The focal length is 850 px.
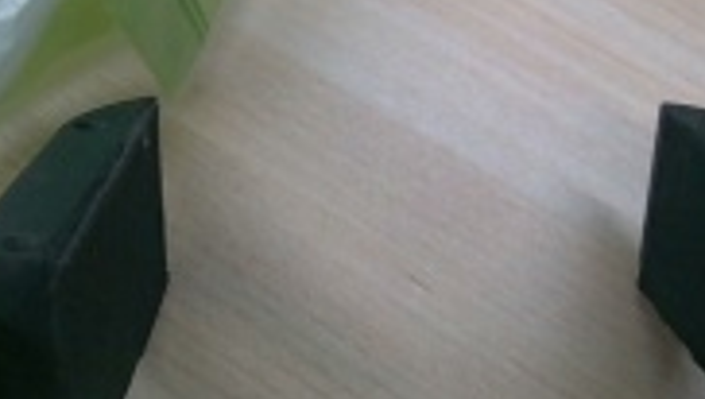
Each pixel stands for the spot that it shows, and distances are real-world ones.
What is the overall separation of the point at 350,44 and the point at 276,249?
33 mm

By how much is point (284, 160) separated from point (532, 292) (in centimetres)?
3.7

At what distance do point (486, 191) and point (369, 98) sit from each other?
0.02 metres

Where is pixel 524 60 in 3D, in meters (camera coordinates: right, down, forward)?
(0.025, -0.020, 0.122)

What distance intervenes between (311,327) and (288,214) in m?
0.01

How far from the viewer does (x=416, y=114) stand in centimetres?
11.8

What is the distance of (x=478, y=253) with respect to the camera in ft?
0.36

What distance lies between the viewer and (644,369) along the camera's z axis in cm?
10.8

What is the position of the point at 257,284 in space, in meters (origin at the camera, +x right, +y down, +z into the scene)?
(-0.012, 0.011, 0.109)

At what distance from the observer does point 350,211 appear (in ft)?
0.37

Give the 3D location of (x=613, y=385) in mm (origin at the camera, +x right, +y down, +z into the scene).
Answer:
(32, 22, 107)

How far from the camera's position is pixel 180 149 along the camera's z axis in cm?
11.7

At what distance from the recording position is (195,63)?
12.1 centimetres

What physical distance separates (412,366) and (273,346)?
0.057 ft

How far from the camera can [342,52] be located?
0.398ft

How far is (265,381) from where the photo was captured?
4.17 inches

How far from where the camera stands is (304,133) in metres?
0.12

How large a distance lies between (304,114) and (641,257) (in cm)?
4.8
